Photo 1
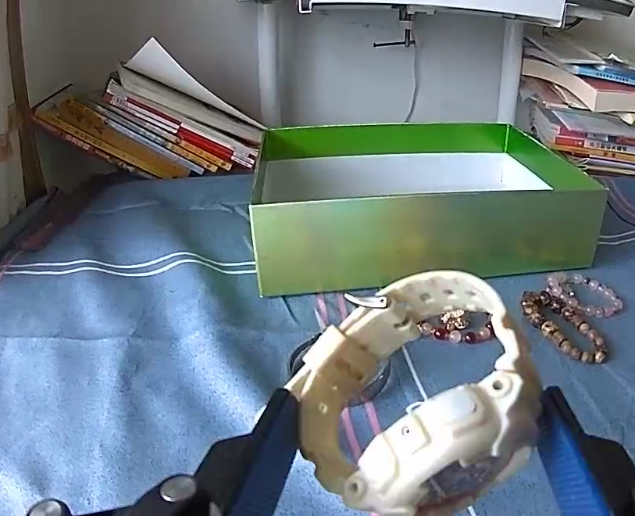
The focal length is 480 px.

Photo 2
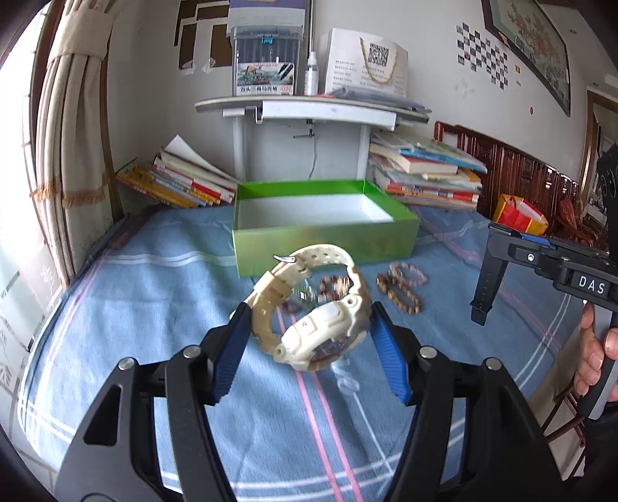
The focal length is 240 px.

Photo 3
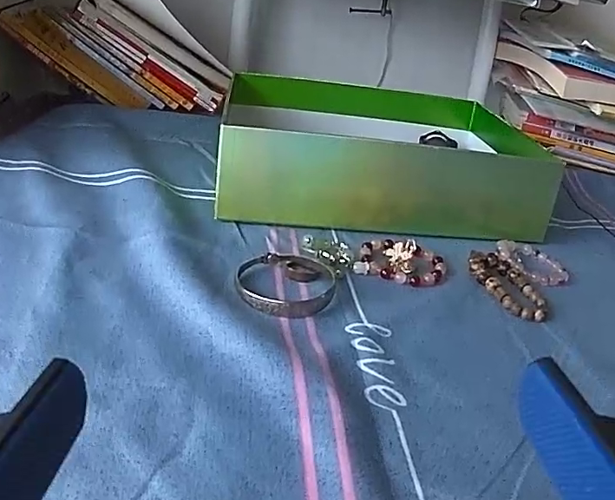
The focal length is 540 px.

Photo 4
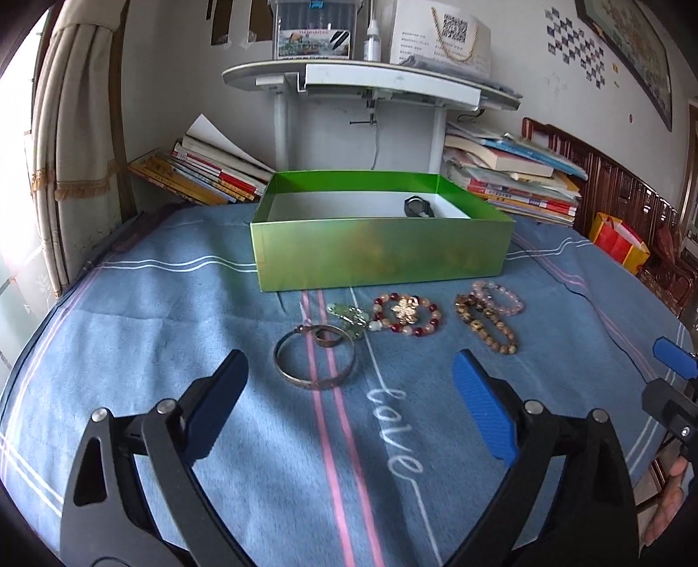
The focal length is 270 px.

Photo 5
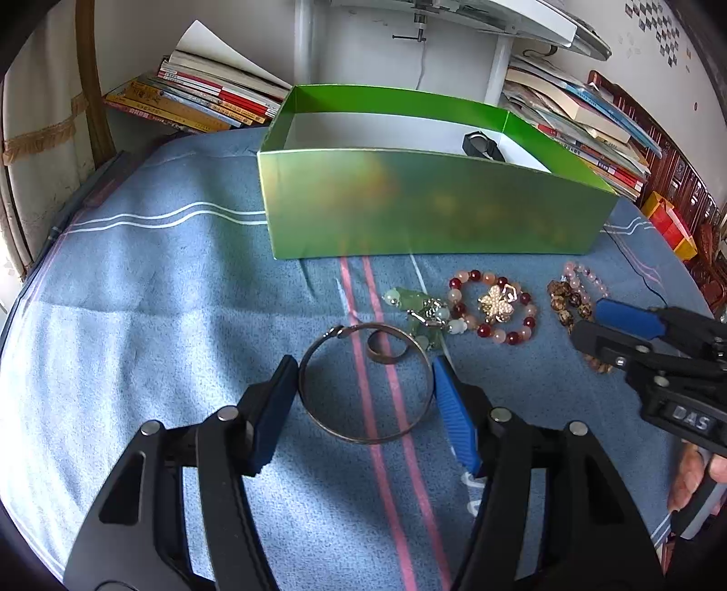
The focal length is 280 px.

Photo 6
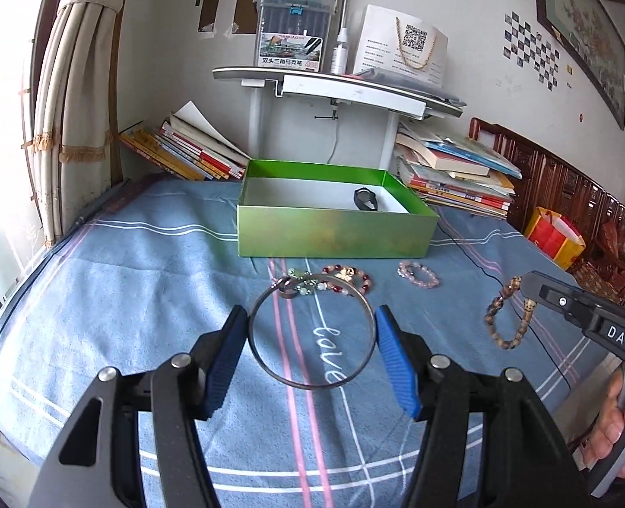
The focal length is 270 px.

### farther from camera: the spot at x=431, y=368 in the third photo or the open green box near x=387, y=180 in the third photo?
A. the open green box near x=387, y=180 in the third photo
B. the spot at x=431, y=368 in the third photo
A.

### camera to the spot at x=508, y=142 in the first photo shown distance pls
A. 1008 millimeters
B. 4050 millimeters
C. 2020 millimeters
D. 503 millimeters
D.

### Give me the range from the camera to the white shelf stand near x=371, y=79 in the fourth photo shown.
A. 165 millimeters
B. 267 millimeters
B.

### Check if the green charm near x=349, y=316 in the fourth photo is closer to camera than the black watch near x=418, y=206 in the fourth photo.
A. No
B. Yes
B.

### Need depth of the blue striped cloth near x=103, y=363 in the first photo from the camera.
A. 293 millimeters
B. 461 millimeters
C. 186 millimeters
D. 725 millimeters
A.

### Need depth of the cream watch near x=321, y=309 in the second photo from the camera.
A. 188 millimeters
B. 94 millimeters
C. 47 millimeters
B.

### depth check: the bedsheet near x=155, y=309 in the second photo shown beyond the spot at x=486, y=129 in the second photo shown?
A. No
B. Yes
A.

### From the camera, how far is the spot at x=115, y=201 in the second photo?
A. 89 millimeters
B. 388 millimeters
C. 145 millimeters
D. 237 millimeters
B.

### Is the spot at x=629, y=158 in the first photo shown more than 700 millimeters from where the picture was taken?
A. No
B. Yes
A.

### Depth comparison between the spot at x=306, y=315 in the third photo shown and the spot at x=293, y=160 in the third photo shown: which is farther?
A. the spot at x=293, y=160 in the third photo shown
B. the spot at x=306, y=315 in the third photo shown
A.

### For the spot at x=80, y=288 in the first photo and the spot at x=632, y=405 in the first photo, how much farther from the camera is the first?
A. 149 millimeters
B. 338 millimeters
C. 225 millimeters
A.

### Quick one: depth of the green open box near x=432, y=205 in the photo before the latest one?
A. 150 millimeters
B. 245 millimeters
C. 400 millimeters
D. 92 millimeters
A.

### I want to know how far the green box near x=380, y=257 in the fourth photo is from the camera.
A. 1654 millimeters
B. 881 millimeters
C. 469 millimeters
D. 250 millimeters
D.

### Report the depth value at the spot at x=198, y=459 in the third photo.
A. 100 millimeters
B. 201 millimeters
B.

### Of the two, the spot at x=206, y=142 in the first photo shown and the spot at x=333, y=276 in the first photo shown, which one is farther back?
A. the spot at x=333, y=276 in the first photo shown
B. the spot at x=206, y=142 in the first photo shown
B.

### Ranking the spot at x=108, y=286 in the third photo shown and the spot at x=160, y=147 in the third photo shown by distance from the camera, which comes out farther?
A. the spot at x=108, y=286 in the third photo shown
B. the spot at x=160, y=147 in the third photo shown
B.

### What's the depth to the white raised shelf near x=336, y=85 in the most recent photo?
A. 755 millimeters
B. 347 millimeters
B.

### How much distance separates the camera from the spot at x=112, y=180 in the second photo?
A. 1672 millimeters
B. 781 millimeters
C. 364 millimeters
C.

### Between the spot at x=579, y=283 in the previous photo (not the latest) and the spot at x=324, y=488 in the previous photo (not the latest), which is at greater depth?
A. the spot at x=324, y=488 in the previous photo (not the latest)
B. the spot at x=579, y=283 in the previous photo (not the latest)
B.

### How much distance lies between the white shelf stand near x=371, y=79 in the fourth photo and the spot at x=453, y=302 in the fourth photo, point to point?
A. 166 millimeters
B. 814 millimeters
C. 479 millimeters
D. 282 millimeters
D.

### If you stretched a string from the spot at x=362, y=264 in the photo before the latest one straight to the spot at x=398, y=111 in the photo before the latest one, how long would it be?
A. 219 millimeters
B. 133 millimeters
A.

